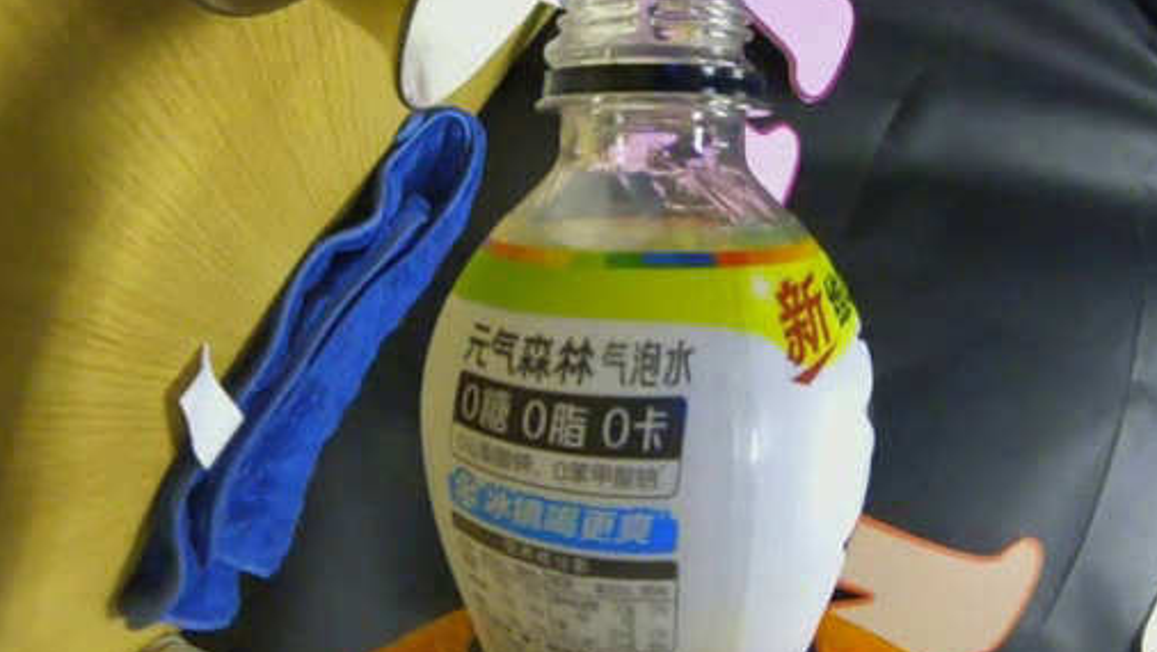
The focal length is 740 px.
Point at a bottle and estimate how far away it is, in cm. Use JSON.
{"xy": [648, 438], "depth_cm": 7.5}
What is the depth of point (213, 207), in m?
0.224
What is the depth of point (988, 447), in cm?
69.1
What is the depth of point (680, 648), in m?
0.081
